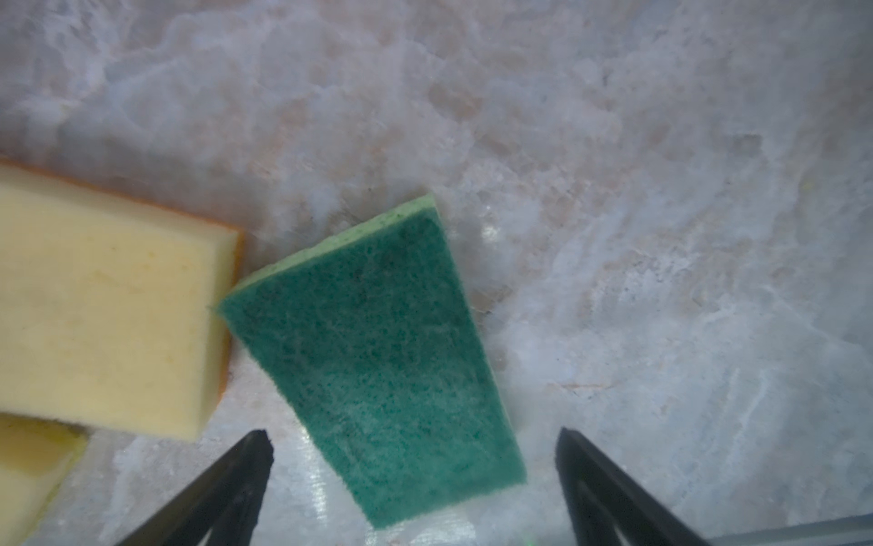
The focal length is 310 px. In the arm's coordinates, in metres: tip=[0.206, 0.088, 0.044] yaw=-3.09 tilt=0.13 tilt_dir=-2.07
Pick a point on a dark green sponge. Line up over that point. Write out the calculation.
Dark green sponge: pixel (353, 321)
Where the gripper would land: (407, 412)
Error right in the image ~ -0.016 m
Error up in the image ~ 0.035 m
Image right, in the arm's axes = (cos(yaw), sin(yaw)) = (cos(-3.09), sin(-3.09)) = (-0.999, -0.052)
Image up, in the arm's axes = (-sin(yaw), cos(yaw)) = (0.052, -0.999)
Move = error right * image right + error up * image up = -0.016 * (-0.999, -0.052) + 0.035 * (0.052, -0.999) = (0.018, -0.034) m
Target = tip + move = (0.206, 0.088) + (0.018, -0.034) = (0.224, 0.054) m
Distance to move = sqrt(0.018**2 + (-0.034)**2) = 0.038 m
Lined up already (within 0.02 m)? 0.038 >= 0.02, so no
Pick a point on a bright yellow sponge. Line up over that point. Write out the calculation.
Bright yellow sponge: pixel (116, 271)
Where the gripper would land: (407, 412)
Error right in the image ~ -0.078 m
Error up in the image ~ 0.051 m
Image right, in the arm's axes = (cos(yaw), sin(yaw)) = (cos(-3.09), sin(-3.09)) = (-0.999, -0.052)
Image up, in the arm's axes = (-sin(yaw), cos(yaw)) = (0.052, -0.999)
Move = error right * image right + error up * image up = -0.078 * (-0.999, -0.052) + 0.051 * (0.052, -0.999) = (0.081, -0.047) m
Target = tip + move = (0.206, 0.088) + (0.081, -0.047) = (0.287, 0.041) m
Distance to move = sqrt(0.081**2 + (-0.047)**2) = 0.094 m
Lined up already (within 0.02 m)? 0.094 >= 0.02, so no
